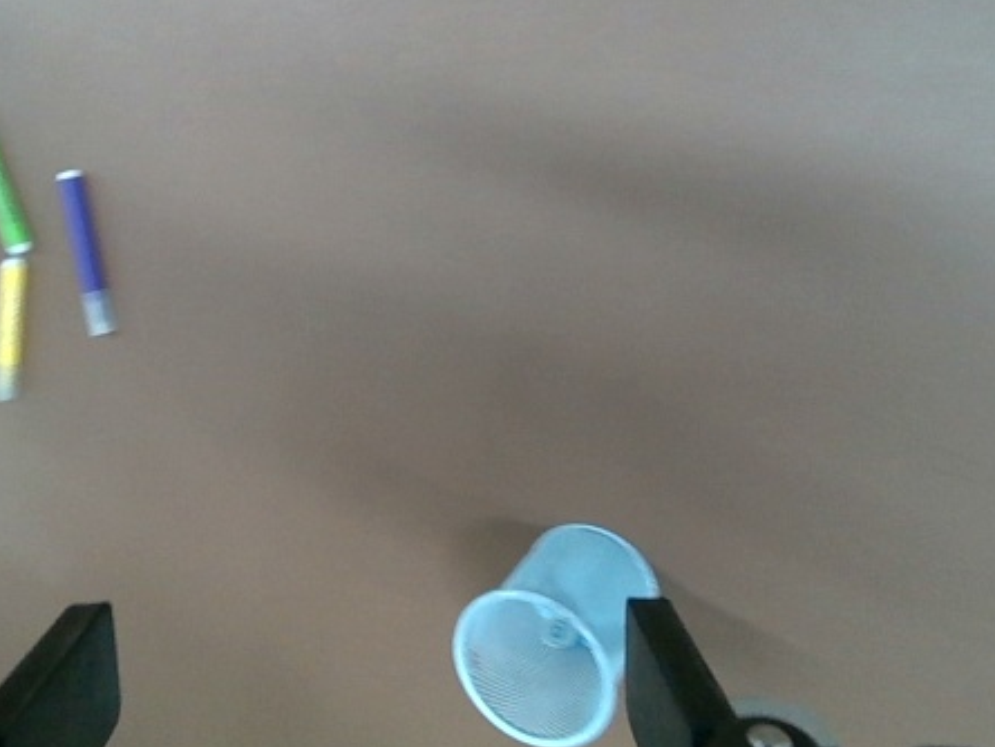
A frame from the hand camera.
After a 200 mm push forward along its pointing axis, is the end effector still shy of the blue cup?
yes
If you want to line up with the blue cup, is it a left or a right move?
right
Determine, in the wrist camera frame, whether the TCP must shift up or down to point straight at the blue cup.
down
